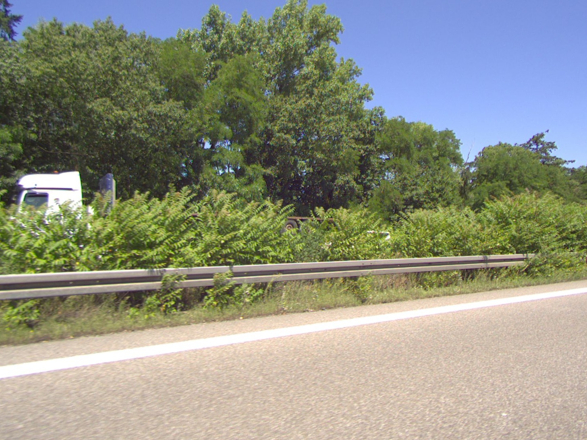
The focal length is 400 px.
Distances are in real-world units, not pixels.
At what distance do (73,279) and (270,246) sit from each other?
10.8 feet

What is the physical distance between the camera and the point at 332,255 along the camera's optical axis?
8187 millimetres

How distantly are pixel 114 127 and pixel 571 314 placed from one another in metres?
26.5

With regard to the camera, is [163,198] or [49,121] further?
[49,121]

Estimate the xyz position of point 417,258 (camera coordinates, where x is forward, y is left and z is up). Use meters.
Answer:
(8.96, -2.74, -0.81)

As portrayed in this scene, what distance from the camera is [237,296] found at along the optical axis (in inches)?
253

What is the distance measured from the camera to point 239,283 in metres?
6.76

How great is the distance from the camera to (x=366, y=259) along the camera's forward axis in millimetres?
8062

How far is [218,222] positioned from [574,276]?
10.7m

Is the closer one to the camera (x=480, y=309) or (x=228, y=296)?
(x=228, y=296)

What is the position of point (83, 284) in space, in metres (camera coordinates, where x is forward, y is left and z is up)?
(5.26, 2.87, -0.85)

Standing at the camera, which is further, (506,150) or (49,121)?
(506,150)

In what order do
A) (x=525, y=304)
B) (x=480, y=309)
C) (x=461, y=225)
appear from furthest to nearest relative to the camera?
(x=461, y=225)
(x=525, y=304)
(x=480, y=309)

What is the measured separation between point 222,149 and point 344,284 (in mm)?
27885

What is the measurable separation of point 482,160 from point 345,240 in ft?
198

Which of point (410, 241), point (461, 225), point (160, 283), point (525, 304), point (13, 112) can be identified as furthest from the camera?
point (13, 112)

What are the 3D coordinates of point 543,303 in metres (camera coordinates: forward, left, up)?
(7.83, -4.73, -1.52)

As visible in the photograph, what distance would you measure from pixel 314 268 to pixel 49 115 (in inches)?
1185

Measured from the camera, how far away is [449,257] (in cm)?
957

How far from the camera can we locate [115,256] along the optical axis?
579 centimetres

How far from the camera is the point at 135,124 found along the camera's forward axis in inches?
986

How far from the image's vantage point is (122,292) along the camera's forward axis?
5.89m

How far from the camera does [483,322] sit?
20.5ft
